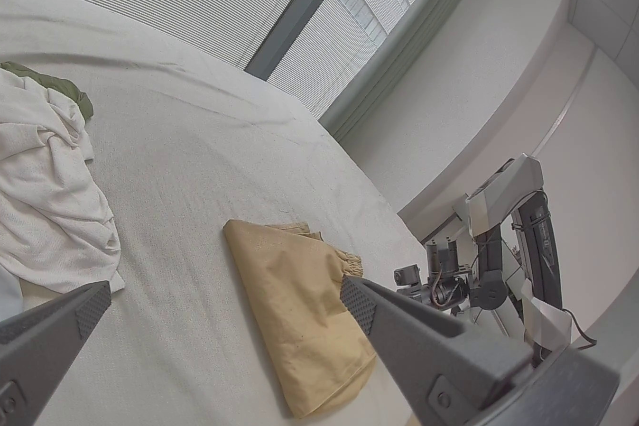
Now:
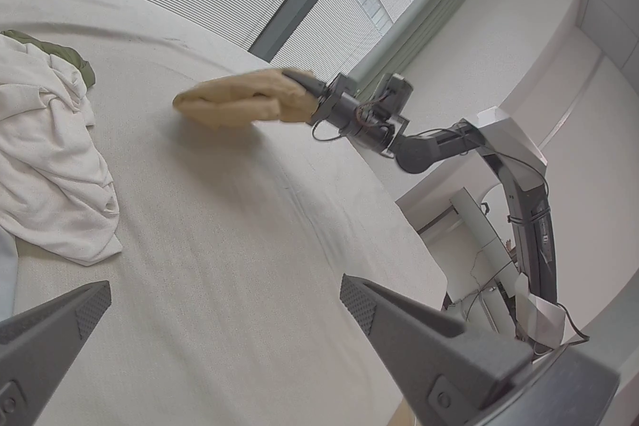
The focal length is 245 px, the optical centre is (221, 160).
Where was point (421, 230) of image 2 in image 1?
[424, 240]
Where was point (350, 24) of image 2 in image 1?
[344, 39]
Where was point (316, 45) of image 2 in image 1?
[312, 60]
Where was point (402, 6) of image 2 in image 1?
[395, 17]
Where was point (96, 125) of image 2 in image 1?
[95, 159]
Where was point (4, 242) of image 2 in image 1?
[9, 283]
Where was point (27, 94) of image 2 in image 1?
[26, 133]
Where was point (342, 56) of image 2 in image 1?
[337, 70]
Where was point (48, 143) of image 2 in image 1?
[48, 182]
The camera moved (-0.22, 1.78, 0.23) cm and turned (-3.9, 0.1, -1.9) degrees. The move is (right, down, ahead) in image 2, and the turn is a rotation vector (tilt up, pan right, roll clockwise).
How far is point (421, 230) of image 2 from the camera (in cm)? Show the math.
Same point in image 1: (424, 240)
Lens distortion: too large to triangulate
Estimated depth ≈ 183.2 cm
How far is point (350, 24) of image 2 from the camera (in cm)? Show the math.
Same point in image 1: (344, 39)
Lens distortion: too large to triangulate
Estimated depth ≈ 135.3 cm
